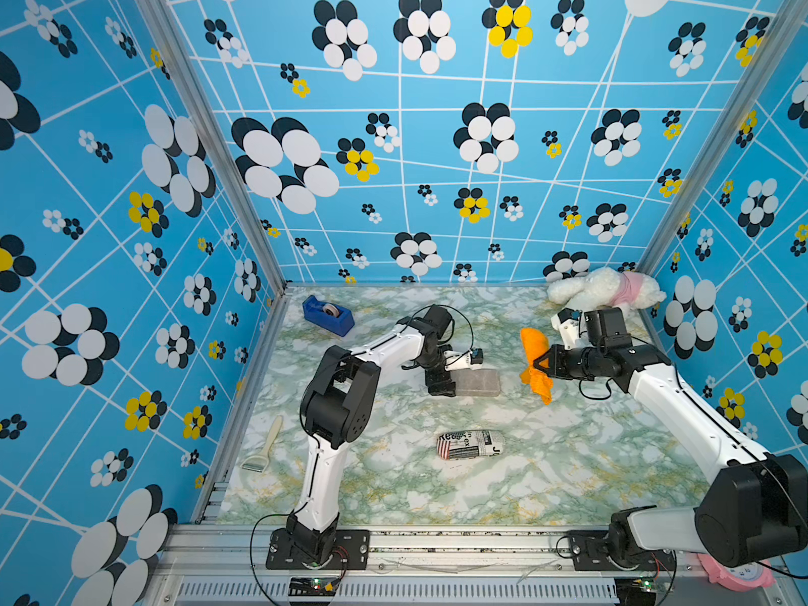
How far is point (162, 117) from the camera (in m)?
0.753
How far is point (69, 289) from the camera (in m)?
0.556
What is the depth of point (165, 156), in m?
0.755
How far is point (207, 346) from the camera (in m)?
0.901
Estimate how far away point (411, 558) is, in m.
0.745
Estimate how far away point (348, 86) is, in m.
0.823
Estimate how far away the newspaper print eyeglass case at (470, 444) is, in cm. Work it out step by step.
True span ≈ 15.5 cm
Endpoints: (437, 447), (503, 440)
Span in the image = √((503 - 437)² + (447 - 440)²) = 66 px
Focal length ≈ 370 px
Depth = focal length × true span / span in the image = 370 × 15.5 / 66 = 86.9 cm
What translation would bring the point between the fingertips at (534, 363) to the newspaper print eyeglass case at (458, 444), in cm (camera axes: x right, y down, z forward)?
-17.2, 18.8, 1.8
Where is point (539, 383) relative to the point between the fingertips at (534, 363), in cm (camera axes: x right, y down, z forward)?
0.5, 4.0, -2.1
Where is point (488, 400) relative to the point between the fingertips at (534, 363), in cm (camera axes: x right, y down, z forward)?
-8.7, 11.1, 12.5
